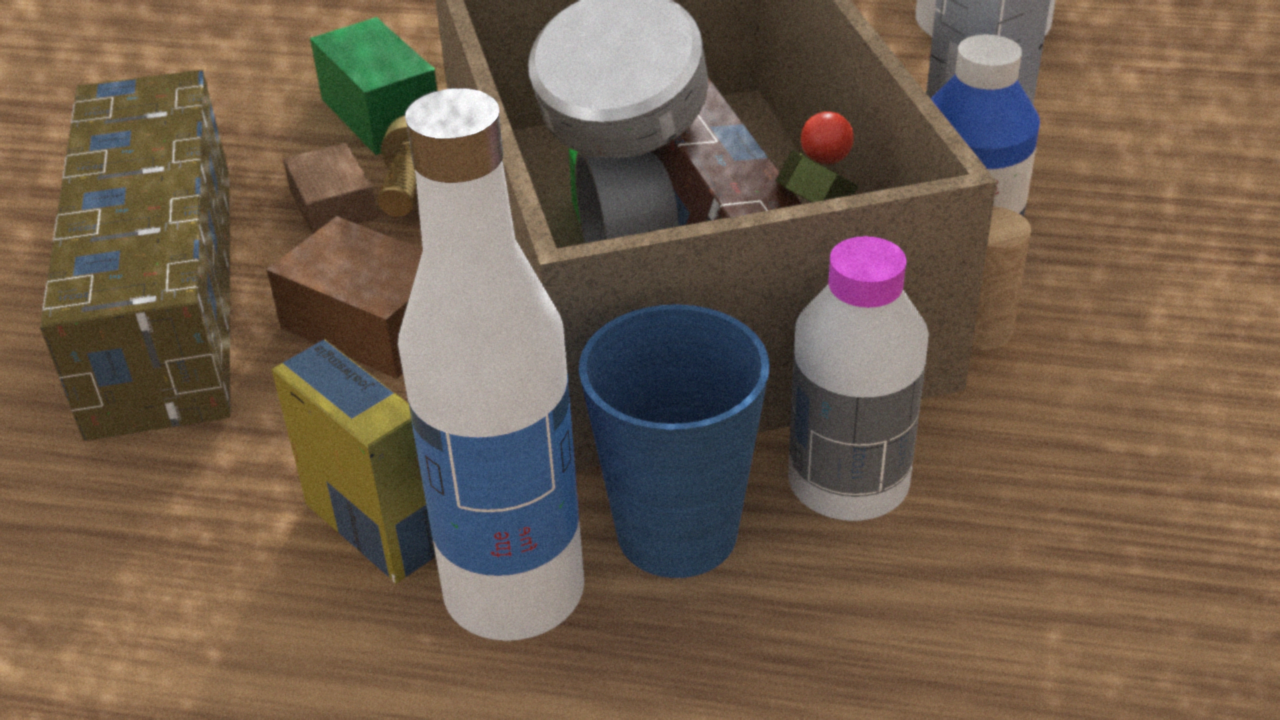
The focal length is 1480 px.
Work out whether the cup at <675, 465> or the block at <370, 77> is the more distant one. The block.
Given the box at <356, 457> and the surface at <243, 166>, return the one closer to the camera. The box at <356, 457>.
So how far away from us is the surface at <94, 107> in this picture (centimeters)? About 79.8 centimetres.
